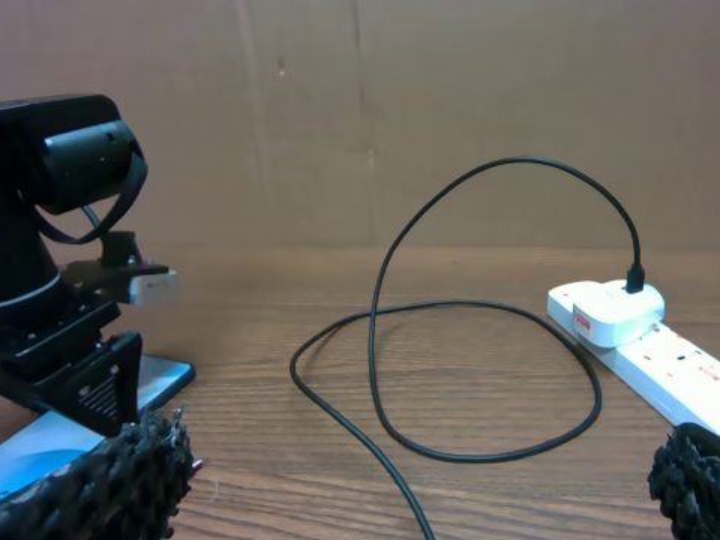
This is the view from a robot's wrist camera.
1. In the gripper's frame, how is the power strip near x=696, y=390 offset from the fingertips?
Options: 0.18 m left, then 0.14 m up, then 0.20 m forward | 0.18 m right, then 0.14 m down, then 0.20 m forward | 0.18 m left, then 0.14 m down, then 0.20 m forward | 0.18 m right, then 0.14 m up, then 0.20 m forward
0.18 m right, then 0.14 m down, then 0.20 m forward
